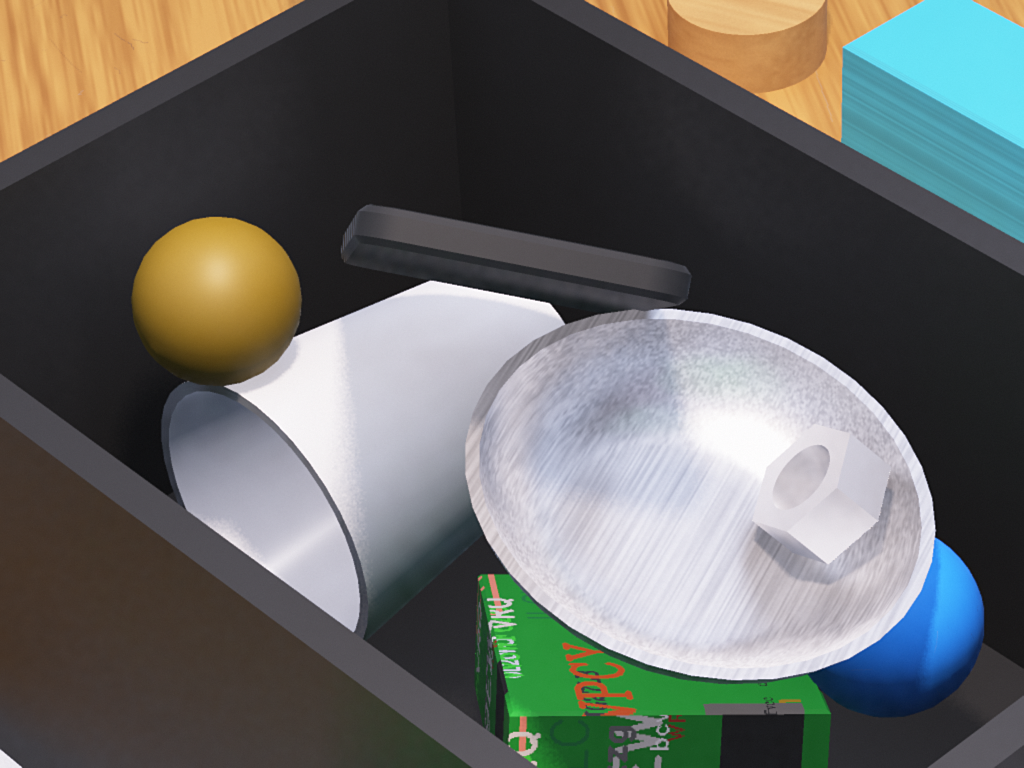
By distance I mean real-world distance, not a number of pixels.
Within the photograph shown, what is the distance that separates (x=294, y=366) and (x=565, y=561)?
0.111m

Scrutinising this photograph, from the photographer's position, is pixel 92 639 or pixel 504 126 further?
pixel 504 126

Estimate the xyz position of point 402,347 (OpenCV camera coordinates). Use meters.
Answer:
(-0.026, -0.009, 0.908)

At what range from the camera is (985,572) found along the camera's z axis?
2.979 feet

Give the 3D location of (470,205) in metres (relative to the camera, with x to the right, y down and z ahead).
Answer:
(-0.011, -0.047, 1.005)

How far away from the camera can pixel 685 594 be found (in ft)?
2.685

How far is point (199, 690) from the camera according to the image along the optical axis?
81.1cm

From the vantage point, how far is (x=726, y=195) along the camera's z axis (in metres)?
0.915

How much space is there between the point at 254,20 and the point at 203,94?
0.788 ft

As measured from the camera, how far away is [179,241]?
2.873ft

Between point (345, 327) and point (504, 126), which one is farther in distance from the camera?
point (504, 126)

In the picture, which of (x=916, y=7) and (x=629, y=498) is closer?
(x=629, y=498)

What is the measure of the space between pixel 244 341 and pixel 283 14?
0.105 meters

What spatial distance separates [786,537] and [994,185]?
234 mm

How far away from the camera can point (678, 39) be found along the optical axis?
111.8cm

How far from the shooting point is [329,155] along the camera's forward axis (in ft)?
3.157

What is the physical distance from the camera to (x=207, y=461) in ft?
3.081
